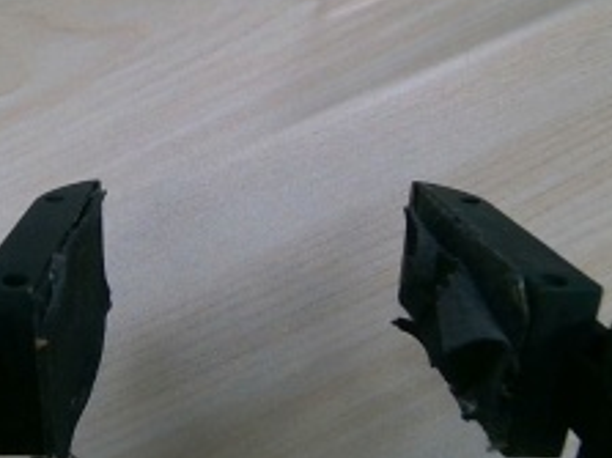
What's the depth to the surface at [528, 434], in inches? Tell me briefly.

Estimated at 3.2 inches.

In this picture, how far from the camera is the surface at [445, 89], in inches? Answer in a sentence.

The camera is 6.7 inches from the surface at [445, 89].

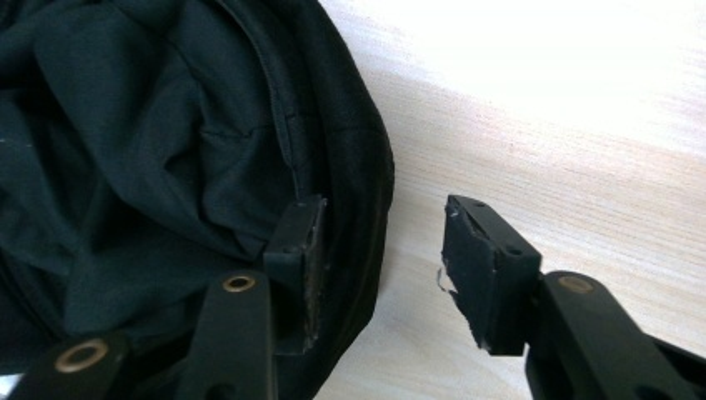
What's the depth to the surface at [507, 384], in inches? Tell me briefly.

Estimated at 7.0 inches.

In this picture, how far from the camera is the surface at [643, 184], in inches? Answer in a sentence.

The camera is 6.3 inches from the surface at [643, 184].

